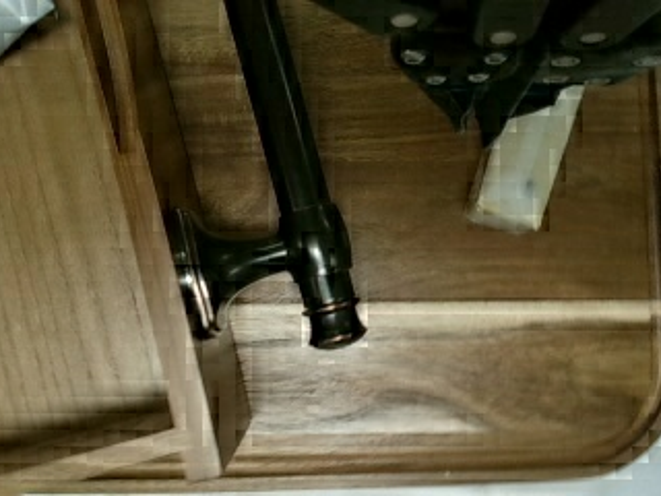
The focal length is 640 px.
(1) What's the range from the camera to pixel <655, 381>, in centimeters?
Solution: 32.5 cm, roughly.
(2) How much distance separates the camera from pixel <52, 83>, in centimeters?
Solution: Roughly 31.3 cm from the viewpoint.
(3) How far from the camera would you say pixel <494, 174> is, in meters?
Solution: It's 0.299 m away.
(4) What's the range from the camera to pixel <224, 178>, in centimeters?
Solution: 32.7 cm.
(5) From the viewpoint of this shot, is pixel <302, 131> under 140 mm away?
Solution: No
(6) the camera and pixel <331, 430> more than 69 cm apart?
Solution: No
